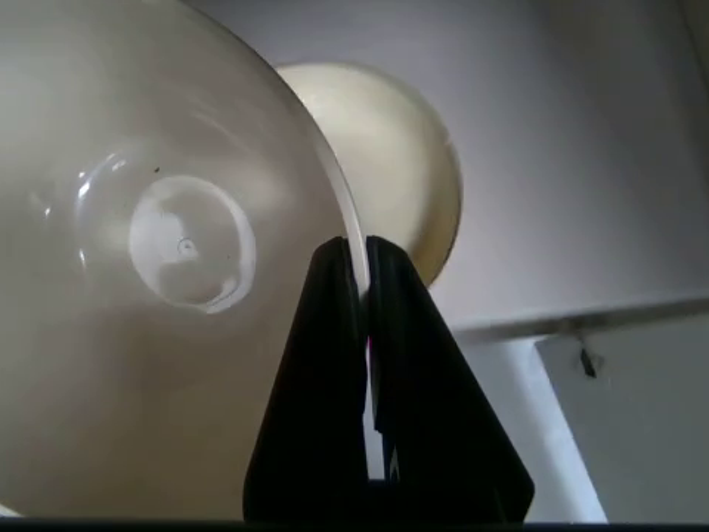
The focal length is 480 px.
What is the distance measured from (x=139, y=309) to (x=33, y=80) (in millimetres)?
91

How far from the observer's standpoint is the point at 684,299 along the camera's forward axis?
0.895ft

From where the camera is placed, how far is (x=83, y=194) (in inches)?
7.19

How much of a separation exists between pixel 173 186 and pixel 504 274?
184 millimetres

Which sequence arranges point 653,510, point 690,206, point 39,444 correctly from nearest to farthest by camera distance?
point 39,444, point 690,206, point 653,510

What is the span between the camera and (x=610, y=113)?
0.292 metres

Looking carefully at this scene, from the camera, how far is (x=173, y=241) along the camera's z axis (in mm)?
193

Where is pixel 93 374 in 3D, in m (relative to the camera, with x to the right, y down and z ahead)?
(-0.100, 0.042, 0.179)

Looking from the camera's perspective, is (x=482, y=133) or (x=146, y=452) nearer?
(x=146, y=452)

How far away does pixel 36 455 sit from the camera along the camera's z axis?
0.499 ft

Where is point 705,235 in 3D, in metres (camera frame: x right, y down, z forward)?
(0.188, -0.016, 0.271)

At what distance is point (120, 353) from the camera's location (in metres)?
0.186

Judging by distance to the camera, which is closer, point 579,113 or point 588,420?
point 579,113

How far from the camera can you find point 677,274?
0.890 ft

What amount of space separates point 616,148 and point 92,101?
0.895 feet

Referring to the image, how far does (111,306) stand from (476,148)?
220mm

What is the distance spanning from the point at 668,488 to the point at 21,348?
16.87 inches

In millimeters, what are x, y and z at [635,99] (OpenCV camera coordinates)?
(163, -97, 290)

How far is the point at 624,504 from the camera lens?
45.7 centimetres

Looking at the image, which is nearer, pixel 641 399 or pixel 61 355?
pixel 61 355

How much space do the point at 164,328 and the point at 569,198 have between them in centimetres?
23.1

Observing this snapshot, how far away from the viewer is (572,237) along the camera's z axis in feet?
0.920

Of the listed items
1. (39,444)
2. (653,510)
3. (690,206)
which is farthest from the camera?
(653,510)
